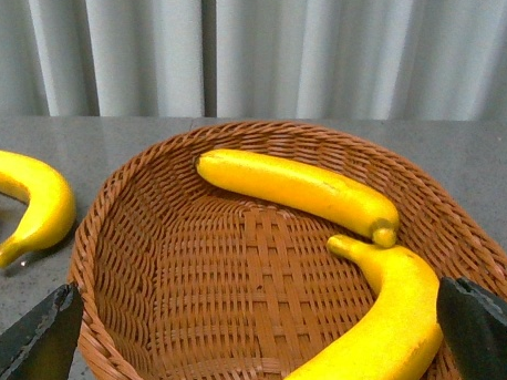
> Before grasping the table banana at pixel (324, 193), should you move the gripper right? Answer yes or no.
Yes.
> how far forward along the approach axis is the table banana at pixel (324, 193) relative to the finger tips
235 mm.
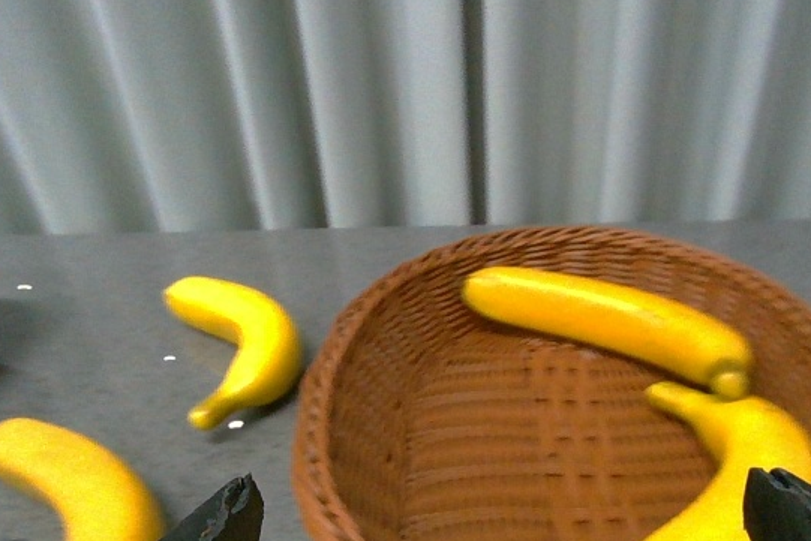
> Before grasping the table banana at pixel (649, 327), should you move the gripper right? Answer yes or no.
Yes.
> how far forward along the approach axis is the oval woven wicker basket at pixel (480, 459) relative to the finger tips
164 mm.
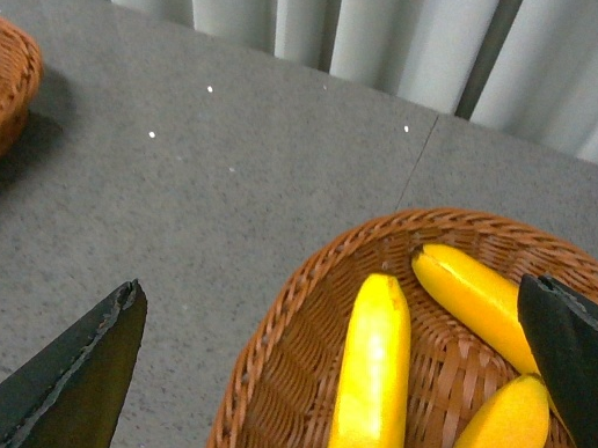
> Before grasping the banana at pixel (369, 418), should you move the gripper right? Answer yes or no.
Yes.
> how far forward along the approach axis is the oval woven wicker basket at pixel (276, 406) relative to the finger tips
87 mm.
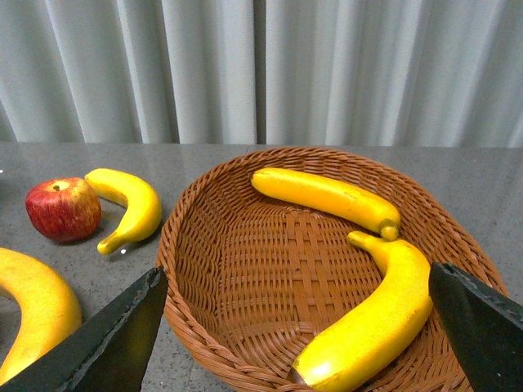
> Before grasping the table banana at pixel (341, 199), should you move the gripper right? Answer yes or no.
Yes.
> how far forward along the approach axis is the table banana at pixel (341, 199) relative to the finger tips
239 mm.
